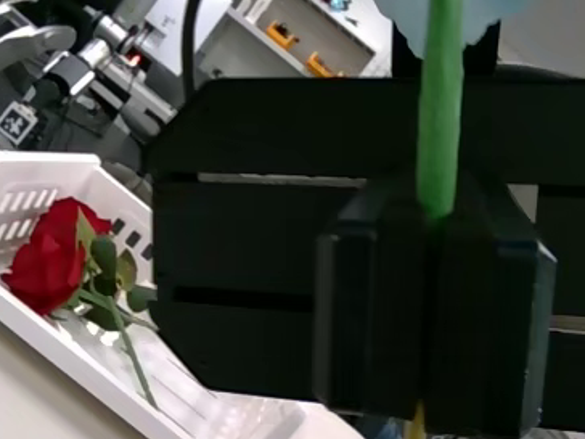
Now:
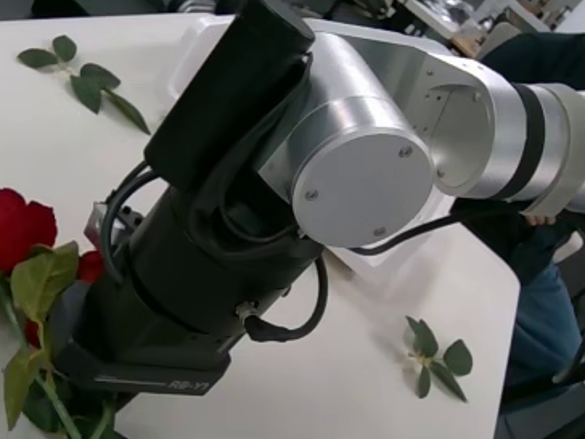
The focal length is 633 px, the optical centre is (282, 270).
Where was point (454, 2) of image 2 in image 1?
hidden
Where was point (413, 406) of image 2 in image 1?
out of view
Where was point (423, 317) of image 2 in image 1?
out of view
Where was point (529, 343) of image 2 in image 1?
out of view
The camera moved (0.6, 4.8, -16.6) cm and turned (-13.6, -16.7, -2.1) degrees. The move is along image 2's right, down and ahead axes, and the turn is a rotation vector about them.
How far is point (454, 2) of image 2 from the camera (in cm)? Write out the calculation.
In image 1: hidden, so can't triangulate
Depth by eye ≈ 282.7 cm
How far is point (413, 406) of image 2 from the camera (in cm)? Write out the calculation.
In image 1: out of view, so can't triangulate
Depth by eye ≈ 65.7 cm
